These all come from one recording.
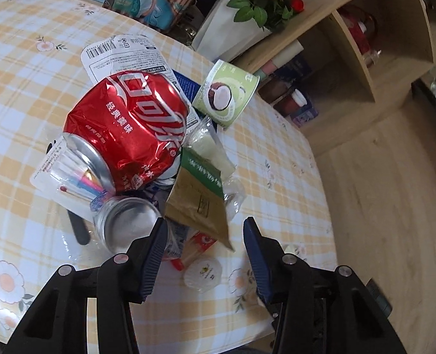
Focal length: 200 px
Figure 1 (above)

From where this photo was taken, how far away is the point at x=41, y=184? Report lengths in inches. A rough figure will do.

5 in

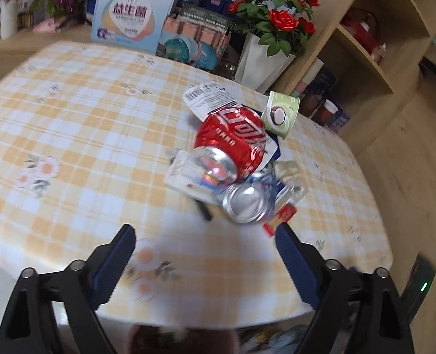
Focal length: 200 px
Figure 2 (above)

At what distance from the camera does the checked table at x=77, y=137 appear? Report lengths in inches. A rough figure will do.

9 in

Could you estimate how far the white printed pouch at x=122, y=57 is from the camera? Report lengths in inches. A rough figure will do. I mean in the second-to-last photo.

6 in

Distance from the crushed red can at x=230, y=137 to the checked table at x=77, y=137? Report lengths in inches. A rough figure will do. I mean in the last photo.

9 in

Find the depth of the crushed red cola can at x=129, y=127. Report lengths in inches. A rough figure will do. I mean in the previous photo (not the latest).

6 in

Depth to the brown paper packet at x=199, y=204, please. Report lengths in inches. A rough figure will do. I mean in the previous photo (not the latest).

5 in

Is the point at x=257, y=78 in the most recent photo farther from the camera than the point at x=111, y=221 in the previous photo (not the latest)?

Yep

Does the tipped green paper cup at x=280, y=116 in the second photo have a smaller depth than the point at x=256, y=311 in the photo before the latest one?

Nope

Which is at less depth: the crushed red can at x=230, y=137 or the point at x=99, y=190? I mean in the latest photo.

The point at x=99, y=190

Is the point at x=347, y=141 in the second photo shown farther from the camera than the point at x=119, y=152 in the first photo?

Yep

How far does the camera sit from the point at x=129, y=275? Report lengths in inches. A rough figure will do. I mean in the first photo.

3 in

